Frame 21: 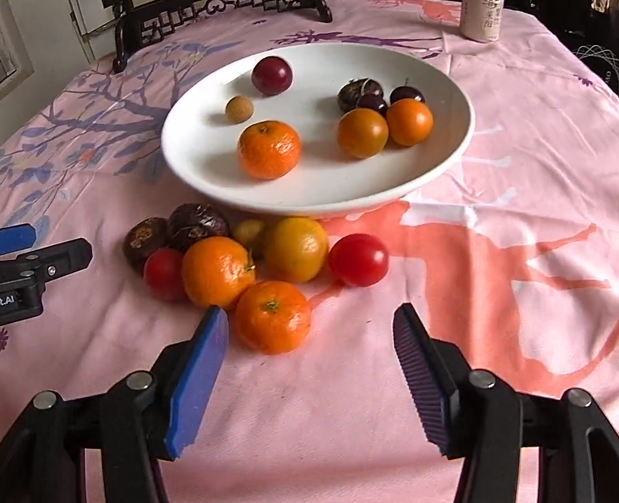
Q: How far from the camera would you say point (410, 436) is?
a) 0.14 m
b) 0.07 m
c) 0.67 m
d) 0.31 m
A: a
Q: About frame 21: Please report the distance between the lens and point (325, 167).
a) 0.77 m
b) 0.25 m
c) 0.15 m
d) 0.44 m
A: b
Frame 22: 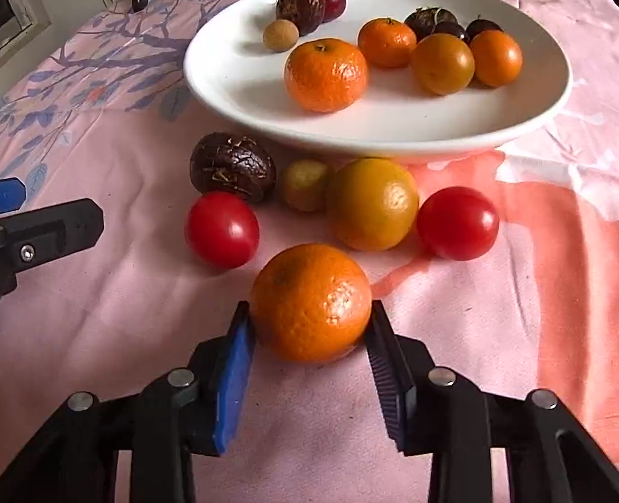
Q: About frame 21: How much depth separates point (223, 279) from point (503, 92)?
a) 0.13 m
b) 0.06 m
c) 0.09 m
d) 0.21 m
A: a
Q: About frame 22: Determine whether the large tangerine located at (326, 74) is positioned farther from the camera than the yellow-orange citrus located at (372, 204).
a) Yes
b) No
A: a
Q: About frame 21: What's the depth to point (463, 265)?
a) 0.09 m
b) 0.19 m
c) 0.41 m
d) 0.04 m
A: b
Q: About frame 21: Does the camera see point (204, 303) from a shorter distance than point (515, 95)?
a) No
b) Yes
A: b
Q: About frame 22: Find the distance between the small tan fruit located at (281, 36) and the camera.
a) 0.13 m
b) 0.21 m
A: b
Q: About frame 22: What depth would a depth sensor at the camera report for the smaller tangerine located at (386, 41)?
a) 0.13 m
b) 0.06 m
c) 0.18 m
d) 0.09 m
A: c
